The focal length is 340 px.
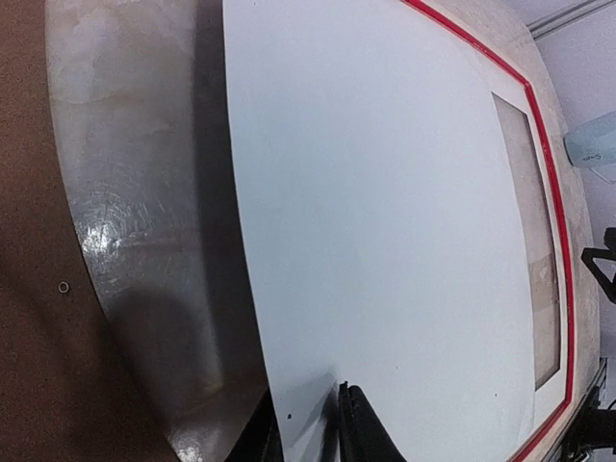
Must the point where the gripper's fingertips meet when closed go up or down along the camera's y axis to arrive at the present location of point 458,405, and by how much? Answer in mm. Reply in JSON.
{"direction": "down", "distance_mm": 63}

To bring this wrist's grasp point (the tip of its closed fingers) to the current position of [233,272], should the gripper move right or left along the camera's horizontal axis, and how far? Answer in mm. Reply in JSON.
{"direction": "left", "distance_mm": 33}

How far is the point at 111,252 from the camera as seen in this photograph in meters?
0.114

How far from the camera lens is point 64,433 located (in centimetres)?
8.8

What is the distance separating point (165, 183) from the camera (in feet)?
0.424

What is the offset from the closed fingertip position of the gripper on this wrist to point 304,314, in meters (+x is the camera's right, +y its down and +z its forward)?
(-0.003, -0.016, 0.045)

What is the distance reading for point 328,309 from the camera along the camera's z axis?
145mm

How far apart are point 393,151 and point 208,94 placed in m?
0.105

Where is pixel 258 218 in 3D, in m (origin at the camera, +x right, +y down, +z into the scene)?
(-0.020, -0.005, 0.136)

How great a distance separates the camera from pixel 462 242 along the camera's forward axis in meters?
0.210

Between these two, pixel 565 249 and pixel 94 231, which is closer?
pixel 94 231

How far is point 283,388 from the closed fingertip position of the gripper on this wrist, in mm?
36

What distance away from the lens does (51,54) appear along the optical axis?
0.106 meters

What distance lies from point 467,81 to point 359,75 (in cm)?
14.3

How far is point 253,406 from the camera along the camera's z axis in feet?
0.433

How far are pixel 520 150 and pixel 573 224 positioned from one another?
0.213 m

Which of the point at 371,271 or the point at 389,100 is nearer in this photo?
the point at 371,271

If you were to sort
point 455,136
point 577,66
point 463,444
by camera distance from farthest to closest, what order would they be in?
point 577,66 → point 455,136 → point 463,444

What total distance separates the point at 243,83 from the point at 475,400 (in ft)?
0.800

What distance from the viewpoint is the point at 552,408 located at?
0.281 metres

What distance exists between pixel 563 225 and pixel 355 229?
325mm

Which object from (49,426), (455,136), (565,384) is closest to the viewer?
(49,426)

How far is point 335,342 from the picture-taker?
14.4 cm

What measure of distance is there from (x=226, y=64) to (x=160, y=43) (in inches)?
1.41

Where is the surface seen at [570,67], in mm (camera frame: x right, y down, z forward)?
(577, -361, 532)

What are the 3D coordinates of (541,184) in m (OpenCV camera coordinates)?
(0.269, -0.055, 0.327)
